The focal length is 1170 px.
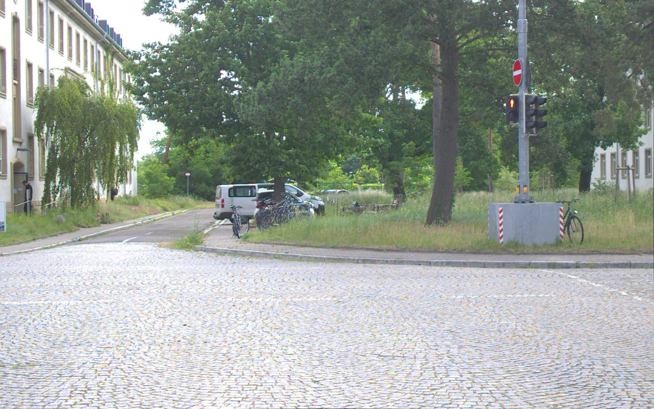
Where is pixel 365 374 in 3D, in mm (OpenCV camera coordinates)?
(332, 1410, 9499)

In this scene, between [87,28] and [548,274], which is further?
[87,28]

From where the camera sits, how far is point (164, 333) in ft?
40.7

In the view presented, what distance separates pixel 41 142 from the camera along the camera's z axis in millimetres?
56830

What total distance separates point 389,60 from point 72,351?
19.1 metres

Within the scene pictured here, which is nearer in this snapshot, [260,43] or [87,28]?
[260,43]

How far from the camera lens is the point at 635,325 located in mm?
13060

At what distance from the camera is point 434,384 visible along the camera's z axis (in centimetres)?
908

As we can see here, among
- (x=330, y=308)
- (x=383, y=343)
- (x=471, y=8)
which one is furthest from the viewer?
(x=471, y=8)

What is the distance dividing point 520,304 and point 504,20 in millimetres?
17633

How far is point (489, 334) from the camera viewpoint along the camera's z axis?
1231 centimetres

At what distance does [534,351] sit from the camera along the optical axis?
11.0 metres

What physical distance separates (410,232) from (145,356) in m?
20.9

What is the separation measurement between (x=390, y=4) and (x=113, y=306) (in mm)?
15488

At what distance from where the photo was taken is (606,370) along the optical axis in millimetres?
9751

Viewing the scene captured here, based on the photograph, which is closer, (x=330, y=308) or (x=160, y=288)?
(x=330, y=308)

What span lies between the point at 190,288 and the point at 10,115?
112 ft

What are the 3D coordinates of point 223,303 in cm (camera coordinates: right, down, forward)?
(-135, 137, 1560)

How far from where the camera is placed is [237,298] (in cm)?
1611

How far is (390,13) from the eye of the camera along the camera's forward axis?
2913cm

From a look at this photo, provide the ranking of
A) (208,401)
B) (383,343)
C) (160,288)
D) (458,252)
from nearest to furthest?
1. (208,401)
2. (383,343)
3. (160,288)
4. (458,252)

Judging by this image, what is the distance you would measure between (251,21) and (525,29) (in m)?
20.6

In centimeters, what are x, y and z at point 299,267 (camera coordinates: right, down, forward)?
(-50, 130, 2264)
